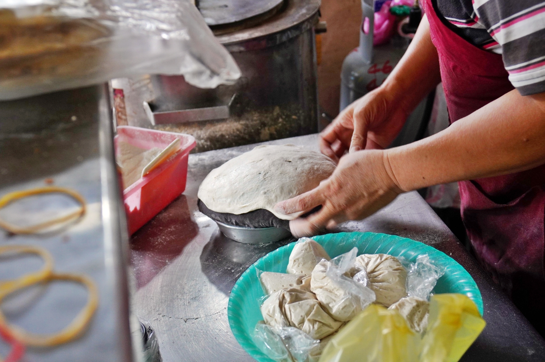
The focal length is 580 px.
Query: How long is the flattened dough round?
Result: 249 millimetres
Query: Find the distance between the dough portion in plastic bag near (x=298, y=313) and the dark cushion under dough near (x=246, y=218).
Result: 258 millimetres
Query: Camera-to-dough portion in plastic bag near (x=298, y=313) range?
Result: 781 millimetres
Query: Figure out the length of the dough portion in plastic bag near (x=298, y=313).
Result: 107 millimetres
